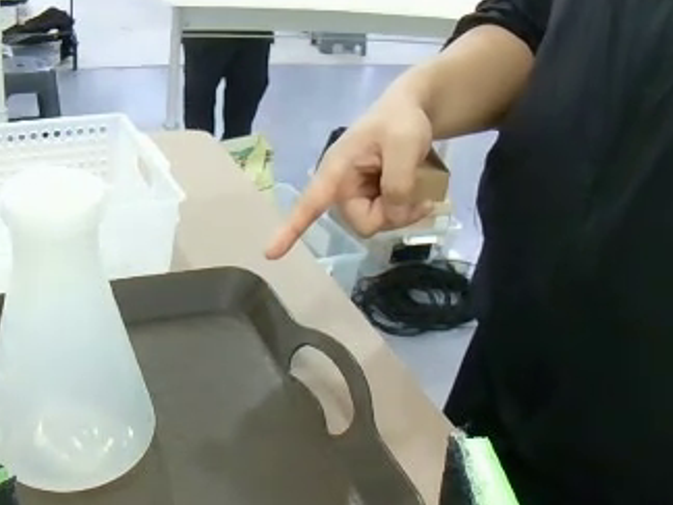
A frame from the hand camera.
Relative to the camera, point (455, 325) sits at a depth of 2.185 meters.
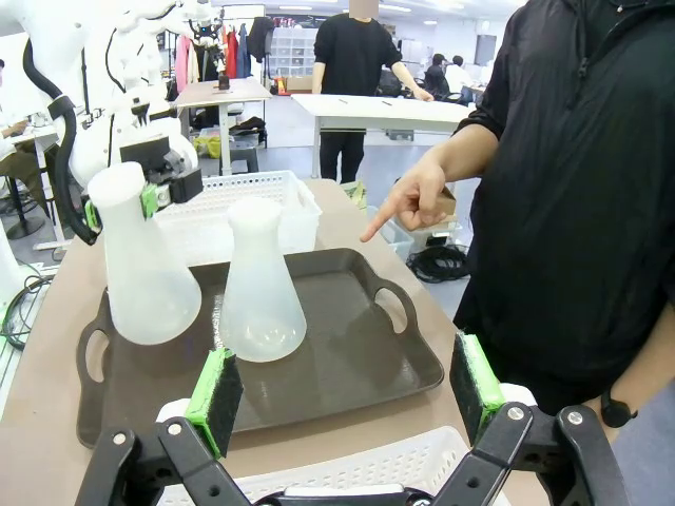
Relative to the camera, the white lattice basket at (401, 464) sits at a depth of 0.308 meters.
